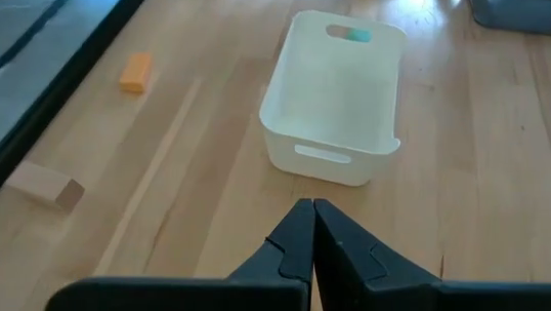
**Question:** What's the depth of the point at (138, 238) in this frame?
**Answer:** ~34.3 cm

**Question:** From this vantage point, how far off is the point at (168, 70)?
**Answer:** ~48.0 cm

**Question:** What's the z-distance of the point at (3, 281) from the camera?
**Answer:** ~31.7 cm

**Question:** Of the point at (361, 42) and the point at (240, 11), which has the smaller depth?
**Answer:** the point at (361, 42)

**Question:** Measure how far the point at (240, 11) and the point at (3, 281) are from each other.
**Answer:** ~48.2 cm

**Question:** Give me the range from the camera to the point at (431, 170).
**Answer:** ~39.6 cm

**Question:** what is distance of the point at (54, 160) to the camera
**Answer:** ~39.3 cm

